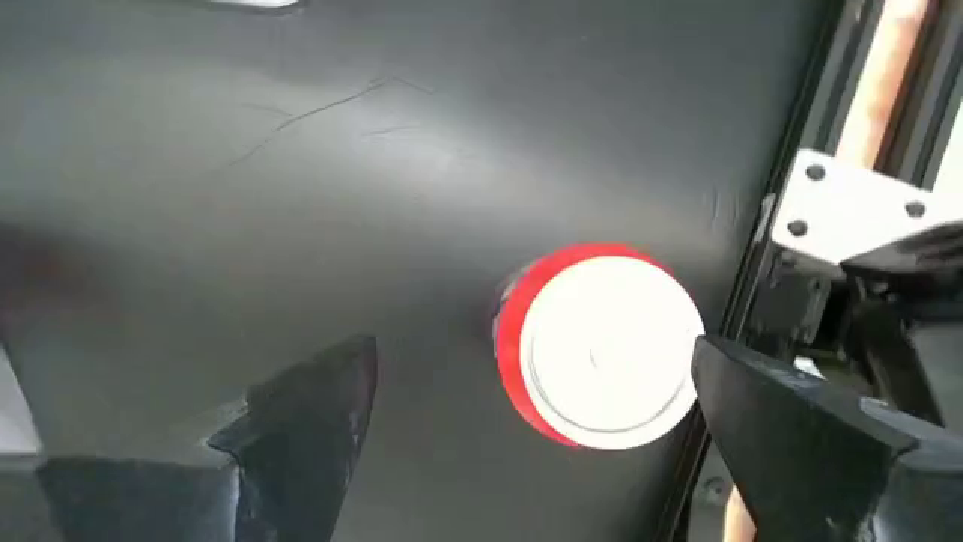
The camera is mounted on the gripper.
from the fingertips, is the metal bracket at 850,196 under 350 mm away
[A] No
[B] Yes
B

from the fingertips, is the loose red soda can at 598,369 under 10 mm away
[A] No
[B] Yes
A

